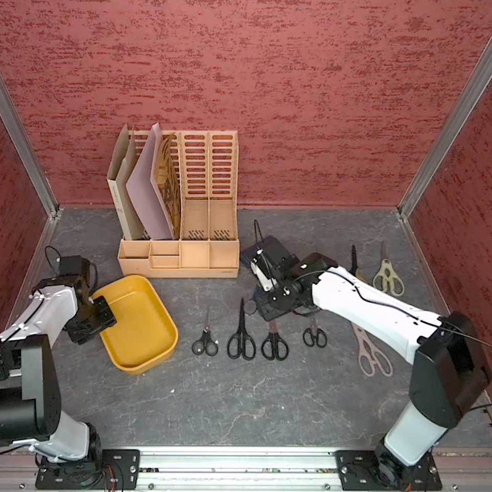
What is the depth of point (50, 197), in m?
1.23
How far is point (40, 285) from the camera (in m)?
0.65
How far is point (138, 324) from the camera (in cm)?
95.8
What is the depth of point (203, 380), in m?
0.88
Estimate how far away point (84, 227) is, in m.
1.18
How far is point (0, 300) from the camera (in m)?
0.99
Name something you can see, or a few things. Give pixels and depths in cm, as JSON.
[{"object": "small black scissors", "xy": [205, 345], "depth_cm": 92.9}, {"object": "purple folder", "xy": [140, 186], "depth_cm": 95.7}]
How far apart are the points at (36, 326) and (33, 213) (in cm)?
76.8
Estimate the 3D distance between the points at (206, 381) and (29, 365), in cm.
50.2
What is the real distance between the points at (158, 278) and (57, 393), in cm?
57.3
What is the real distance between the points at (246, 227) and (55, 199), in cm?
64.7
